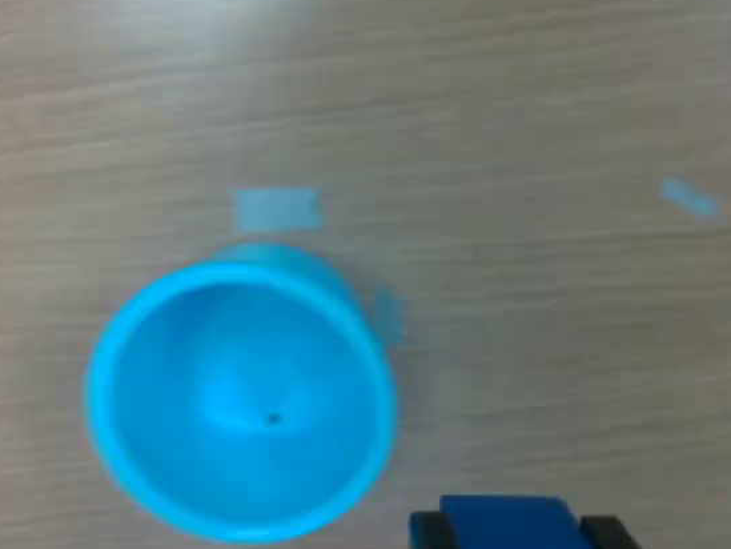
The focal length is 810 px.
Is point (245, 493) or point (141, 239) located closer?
point (245, 493)

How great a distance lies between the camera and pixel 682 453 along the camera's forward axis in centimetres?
34.7

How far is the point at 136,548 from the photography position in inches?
14.29

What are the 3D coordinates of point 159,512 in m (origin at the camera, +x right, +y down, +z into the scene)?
(-0.069, 0.080, 0.273)

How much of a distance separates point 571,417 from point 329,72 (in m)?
0.173

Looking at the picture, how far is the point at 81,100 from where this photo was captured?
31.3 cm

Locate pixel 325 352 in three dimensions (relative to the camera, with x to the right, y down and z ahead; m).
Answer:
(-0.016, 0.032, 0.330)

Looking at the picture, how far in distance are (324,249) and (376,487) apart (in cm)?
10.8

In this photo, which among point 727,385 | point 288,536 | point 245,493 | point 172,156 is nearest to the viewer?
point 288,536

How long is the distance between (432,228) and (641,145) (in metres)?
0.085

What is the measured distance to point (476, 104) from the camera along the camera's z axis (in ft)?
1.021

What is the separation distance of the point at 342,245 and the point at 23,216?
12.8 centimetres

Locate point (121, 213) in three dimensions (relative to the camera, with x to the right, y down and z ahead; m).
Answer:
(-0.097, -0.024, 0.324)

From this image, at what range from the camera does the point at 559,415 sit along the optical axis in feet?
1.127

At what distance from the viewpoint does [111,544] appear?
363 millimetres

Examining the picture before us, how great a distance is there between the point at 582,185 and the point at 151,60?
0.172 metres

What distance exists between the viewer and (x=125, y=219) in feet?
1.065

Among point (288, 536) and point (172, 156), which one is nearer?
point (288, 536)

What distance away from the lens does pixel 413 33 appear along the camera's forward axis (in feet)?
1.000

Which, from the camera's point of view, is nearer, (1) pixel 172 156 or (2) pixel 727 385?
(1) pixel 172 156

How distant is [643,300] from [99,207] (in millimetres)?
221

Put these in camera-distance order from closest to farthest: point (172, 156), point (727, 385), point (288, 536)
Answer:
point (288, 536)
point (172, 156)
point (727, 385)

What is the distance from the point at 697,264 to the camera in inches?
12.83
